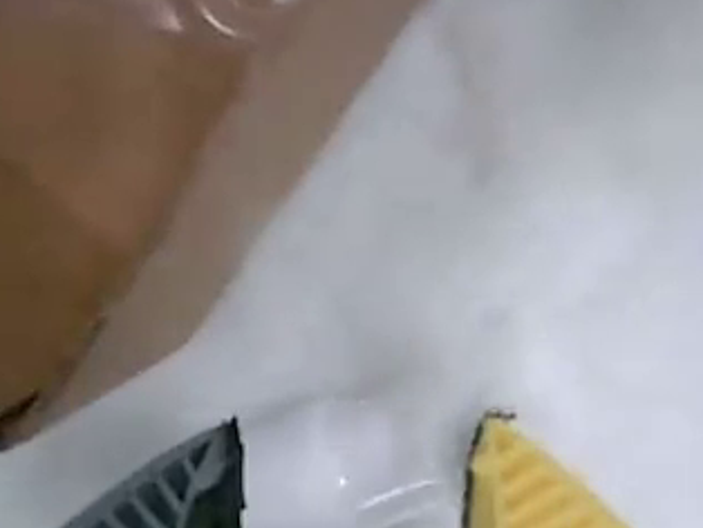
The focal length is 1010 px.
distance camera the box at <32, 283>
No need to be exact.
Roughly 6 in

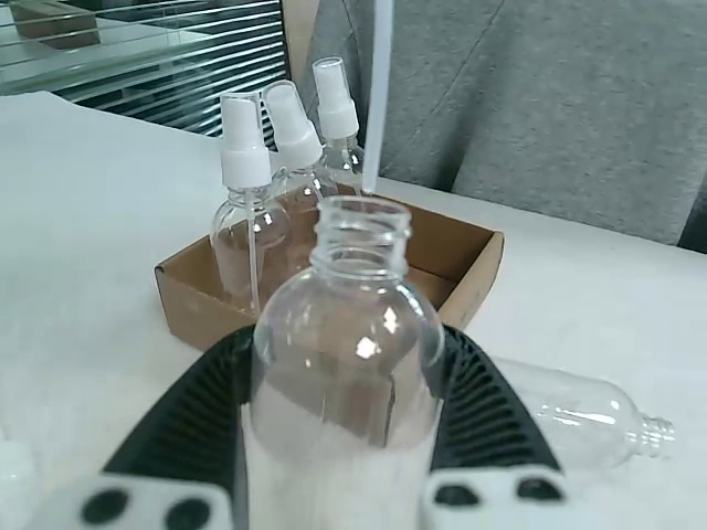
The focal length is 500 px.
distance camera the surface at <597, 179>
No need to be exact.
Roughly 16 in

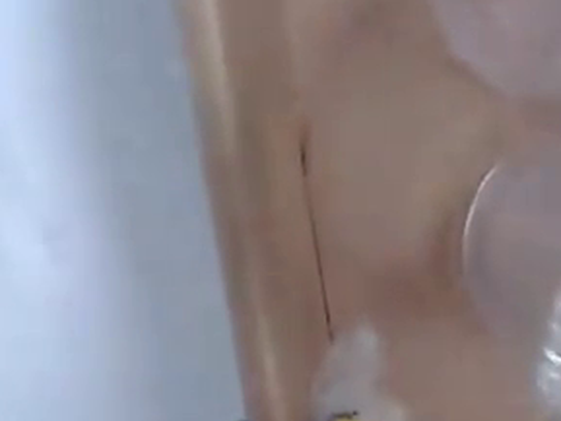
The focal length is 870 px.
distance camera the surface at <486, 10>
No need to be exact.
Roughly 6 in

